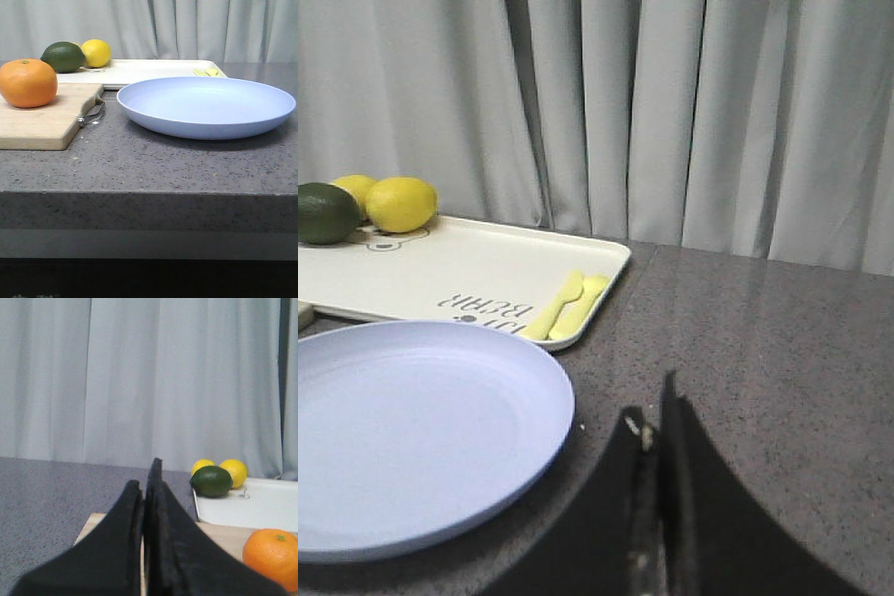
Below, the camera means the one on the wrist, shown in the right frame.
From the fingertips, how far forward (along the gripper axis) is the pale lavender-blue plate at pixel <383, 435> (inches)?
9.5 in.
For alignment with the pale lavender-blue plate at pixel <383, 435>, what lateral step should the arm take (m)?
Left 0.175 m.
